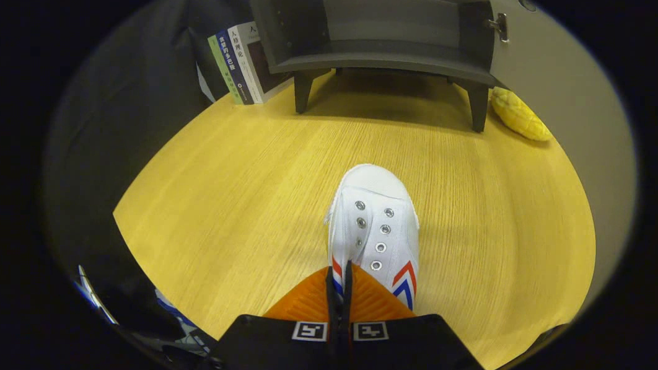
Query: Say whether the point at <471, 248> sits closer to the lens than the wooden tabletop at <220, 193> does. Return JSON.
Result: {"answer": true}
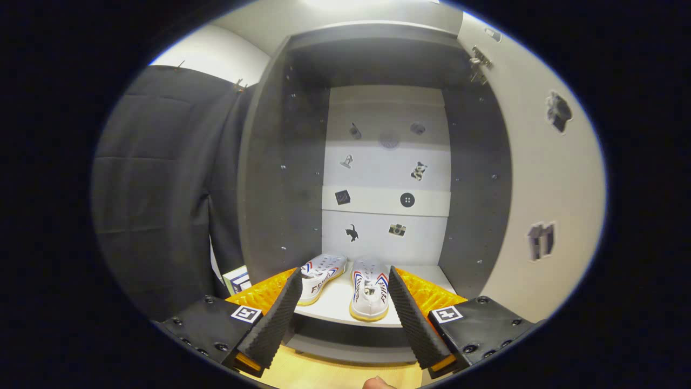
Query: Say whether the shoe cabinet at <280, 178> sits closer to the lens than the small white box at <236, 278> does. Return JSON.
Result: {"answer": true}
